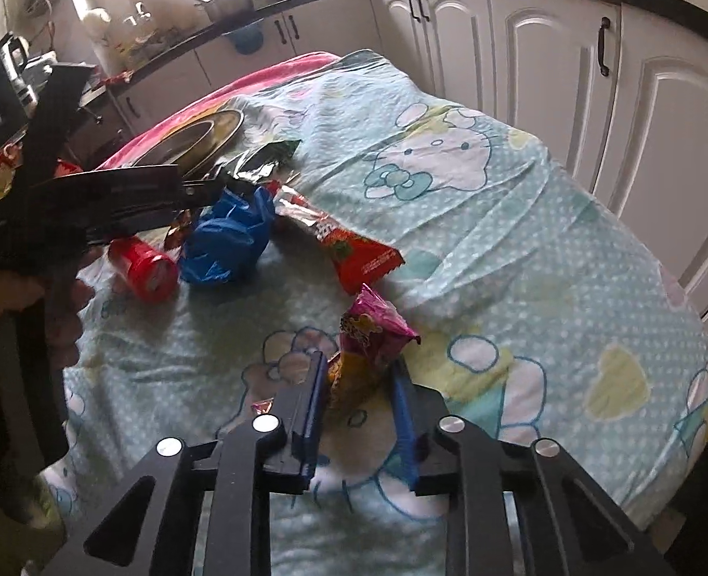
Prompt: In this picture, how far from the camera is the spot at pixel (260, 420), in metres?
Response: About 0.080 metres from the camera.

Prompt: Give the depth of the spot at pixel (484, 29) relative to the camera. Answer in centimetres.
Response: Approximately 60.5 centimetres.

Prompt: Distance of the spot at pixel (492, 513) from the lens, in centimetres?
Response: 4.8 centimetres, roughly.

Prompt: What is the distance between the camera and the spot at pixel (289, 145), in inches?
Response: Approximately 9.1 inches.

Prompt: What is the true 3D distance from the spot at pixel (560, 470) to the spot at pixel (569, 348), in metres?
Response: Somewhere around 0.071 metres.

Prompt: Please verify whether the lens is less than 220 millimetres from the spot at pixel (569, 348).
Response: Yep.

